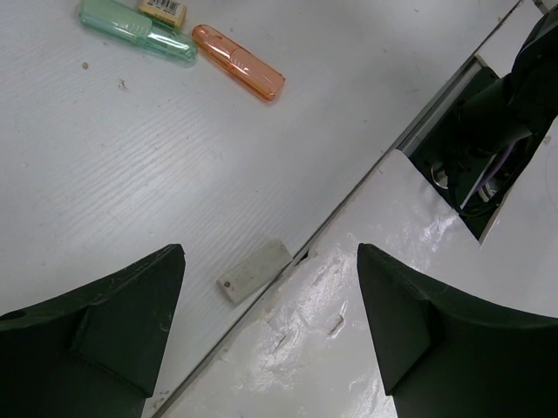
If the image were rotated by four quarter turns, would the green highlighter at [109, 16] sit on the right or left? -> Left
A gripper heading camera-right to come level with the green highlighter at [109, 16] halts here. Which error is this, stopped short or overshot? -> Overshot
